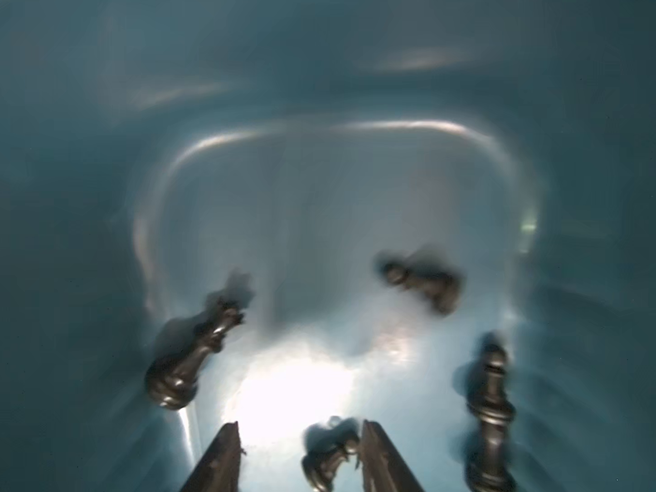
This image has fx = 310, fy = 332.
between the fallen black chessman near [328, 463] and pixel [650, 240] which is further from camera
the fallen black chessman near [328, 463]

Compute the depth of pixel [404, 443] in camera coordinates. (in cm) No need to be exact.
around 13 centimeters

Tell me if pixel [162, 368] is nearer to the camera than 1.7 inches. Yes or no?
no

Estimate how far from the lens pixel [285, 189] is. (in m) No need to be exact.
around 0.11 meters

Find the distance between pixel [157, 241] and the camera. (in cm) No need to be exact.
around 11 centimeters

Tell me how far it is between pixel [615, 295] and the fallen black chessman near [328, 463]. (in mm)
around 110 millimeters

